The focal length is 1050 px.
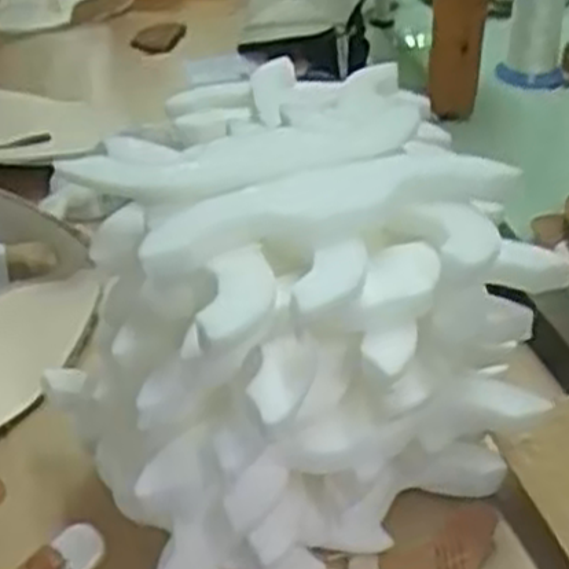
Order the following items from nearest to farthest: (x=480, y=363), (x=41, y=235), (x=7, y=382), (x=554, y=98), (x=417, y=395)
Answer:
(x=417, y=395) < (x=480, y=363) < (x=7, y=382) < (x=41, y=235) < (x=554, y=98)

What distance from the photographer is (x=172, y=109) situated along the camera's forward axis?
82.3 cm

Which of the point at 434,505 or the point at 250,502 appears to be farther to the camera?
the point at 434,505

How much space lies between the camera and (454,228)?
1.754 feet

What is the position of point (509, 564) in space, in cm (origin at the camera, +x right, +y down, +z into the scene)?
(12.2, 15.2, 55.4)

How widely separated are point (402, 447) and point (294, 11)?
667 millimetres

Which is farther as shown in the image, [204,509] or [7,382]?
[7,382]

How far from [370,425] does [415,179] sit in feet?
0.438

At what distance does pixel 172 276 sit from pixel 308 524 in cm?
14.8

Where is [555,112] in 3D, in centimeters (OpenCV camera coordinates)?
(25.6, -16.2, 98.2)

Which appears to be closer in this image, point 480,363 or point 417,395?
point 417,395

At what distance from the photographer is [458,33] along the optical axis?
883mm

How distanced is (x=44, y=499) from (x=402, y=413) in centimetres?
23.3

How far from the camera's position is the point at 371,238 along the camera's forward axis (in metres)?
0.543

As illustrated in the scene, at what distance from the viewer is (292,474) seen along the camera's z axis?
524 mm

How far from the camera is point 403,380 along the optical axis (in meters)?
0.500

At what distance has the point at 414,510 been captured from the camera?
0.586 m

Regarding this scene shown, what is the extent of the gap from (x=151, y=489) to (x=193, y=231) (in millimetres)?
125

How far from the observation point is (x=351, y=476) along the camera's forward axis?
1.715ft

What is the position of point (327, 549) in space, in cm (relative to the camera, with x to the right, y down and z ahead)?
(2.3, 14.2, 55.3)

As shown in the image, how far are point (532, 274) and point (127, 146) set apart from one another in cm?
23.7

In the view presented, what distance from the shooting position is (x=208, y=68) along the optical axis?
108.8 cm

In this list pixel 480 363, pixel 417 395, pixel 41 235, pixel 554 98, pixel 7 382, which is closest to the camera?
pixel 417 395
